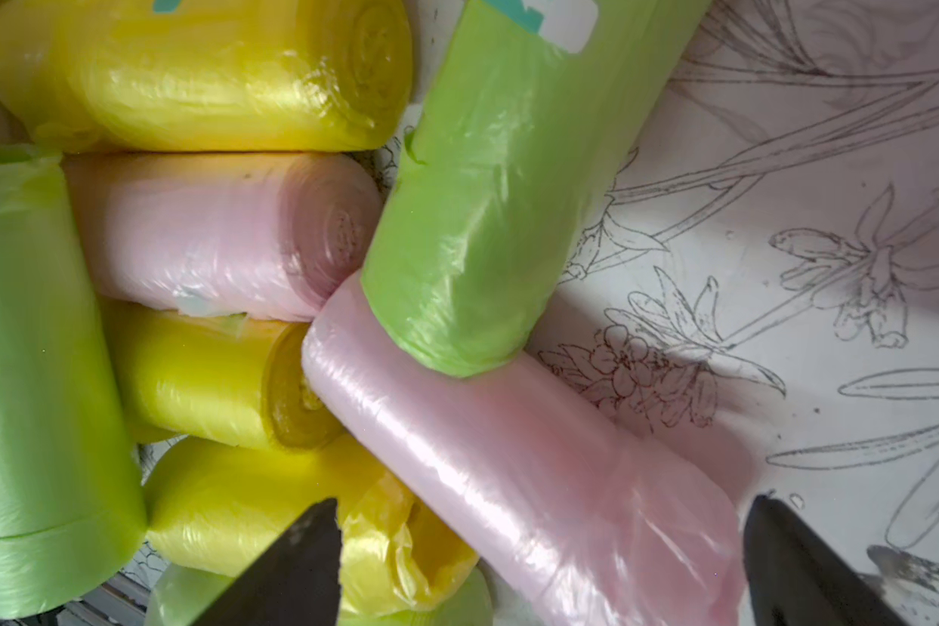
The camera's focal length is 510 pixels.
How far left/right must the TCP travel to sit in line with the pink roll near [537, 427] in cm? Use signs: + is right. -0.3
Could you tell me the side and height adjustment to line the gripper up with the green roll near [560, 97] in cm? Use signs: + is right and down. [0.2, -6.6]
if the hand moves 10 centimetres straight ahead, does it still fall short of the pink roll near [537, 427] no
How far must I push the gripper forward so the fingertips line up with the green roll near [560, 97] in cm? 4.4
